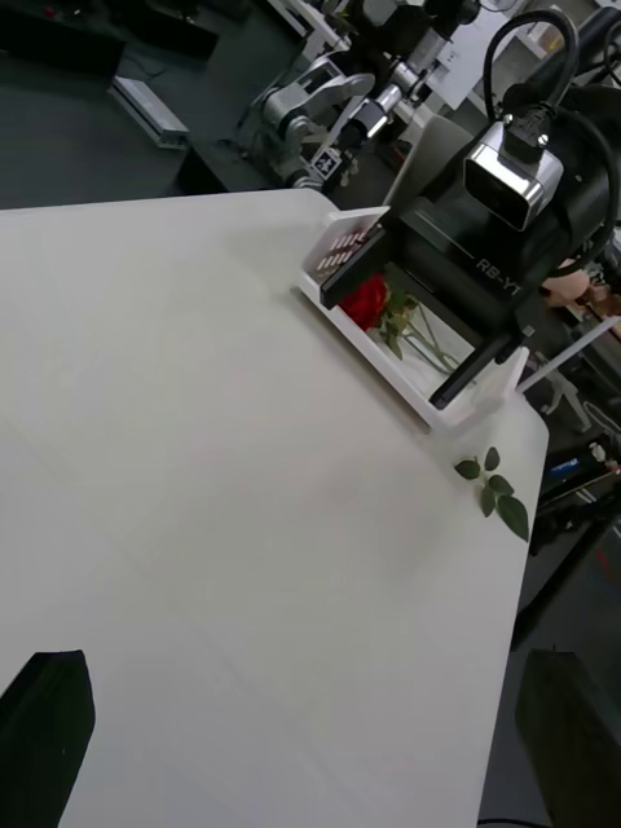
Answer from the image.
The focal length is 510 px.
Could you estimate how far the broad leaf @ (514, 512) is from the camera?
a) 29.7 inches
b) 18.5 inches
a)

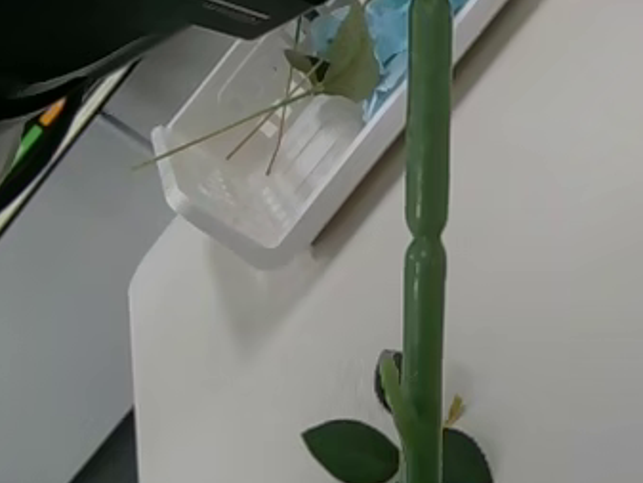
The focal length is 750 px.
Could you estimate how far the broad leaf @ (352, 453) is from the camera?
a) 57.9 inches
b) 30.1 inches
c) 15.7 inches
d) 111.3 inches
c)

